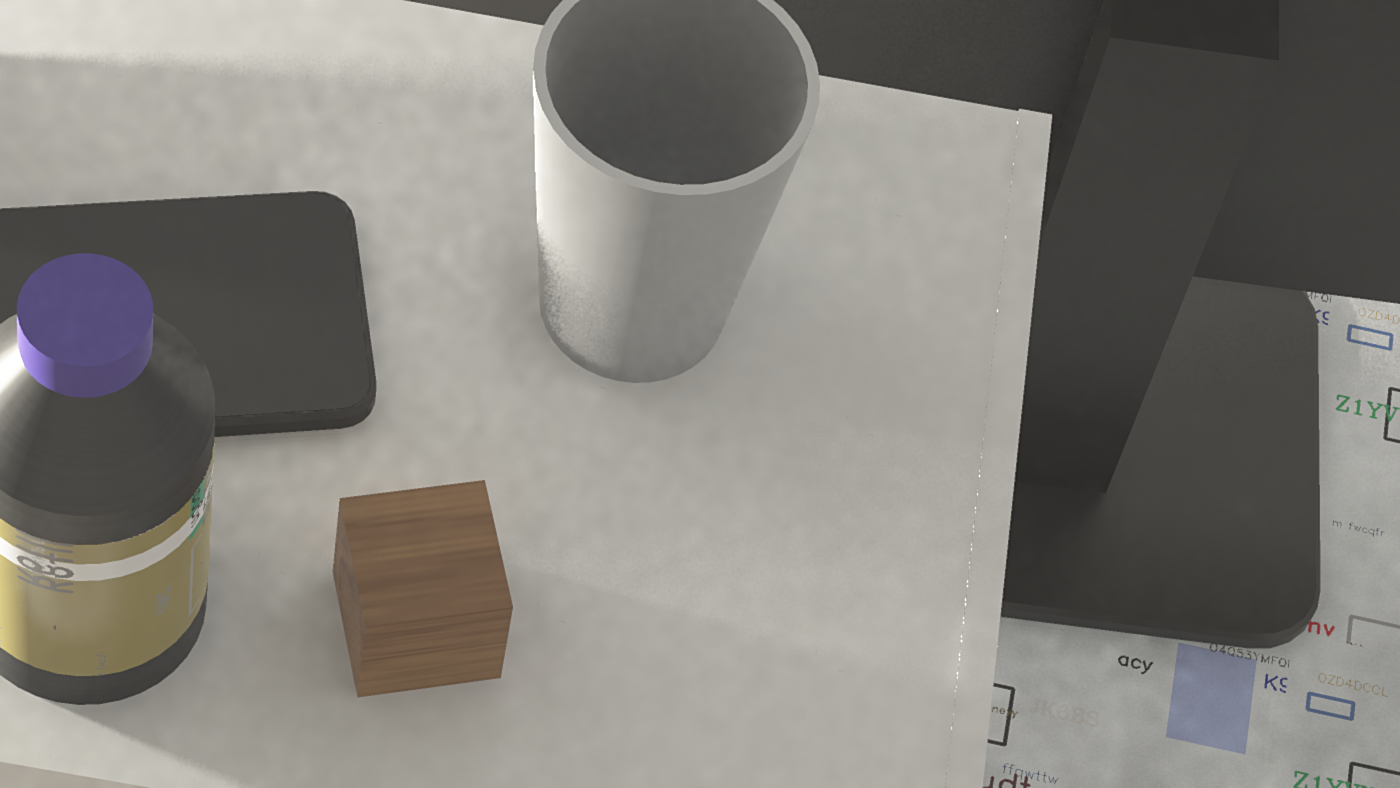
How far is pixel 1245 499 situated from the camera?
60.97 inches

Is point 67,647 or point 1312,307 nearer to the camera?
point 67,647

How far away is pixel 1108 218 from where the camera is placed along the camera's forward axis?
1.40m

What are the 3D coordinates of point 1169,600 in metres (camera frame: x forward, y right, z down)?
(1.521, 0.174, 0.076)

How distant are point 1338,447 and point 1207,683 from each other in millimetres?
122

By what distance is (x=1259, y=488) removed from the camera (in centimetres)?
155.2

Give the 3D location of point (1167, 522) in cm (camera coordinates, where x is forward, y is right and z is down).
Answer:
(153.9, 17.5, 4.8)

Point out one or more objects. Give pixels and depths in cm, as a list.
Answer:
- bottle [100, 486]: 92.7 cm

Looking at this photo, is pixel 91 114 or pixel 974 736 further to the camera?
pixel 91 114

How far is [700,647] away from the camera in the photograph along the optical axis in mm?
1036

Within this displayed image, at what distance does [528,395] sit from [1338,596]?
557mm

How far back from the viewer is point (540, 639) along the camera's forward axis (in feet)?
3.38

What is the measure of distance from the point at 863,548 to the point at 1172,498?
1.661 ft

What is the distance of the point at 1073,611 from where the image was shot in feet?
4.96

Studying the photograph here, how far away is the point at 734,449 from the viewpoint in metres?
1.07

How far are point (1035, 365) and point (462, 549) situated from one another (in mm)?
508

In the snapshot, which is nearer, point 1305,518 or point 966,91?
point 966,91

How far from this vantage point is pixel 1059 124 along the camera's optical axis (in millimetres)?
1397
